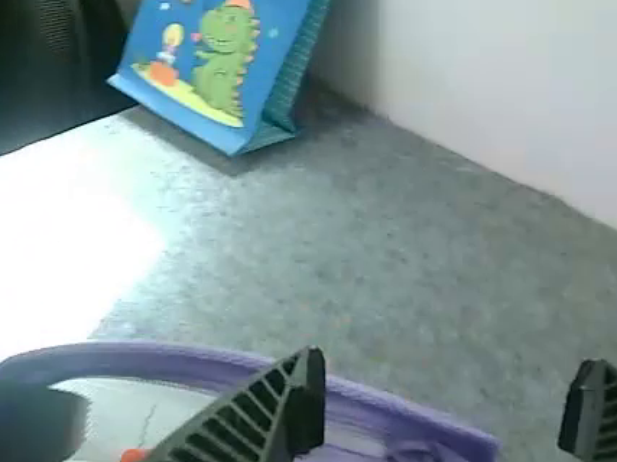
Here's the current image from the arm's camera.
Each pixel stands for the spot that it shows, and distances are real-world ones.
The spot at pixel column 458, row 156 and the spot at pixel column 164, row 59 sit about 290mm from each other.
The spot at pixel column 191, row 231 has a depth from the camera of 508mm.
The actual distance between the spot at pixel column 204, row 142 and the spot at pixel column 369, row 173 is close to 158mm.
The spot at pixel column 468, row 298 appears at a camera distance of 431mm.
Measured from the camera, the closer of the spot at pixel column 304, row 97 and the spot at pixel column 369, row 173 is the spot at pixel column 369, row 173.
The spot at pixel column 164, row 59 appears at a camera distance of 632mm.
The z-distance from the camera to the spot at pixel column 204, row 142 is 606mm.
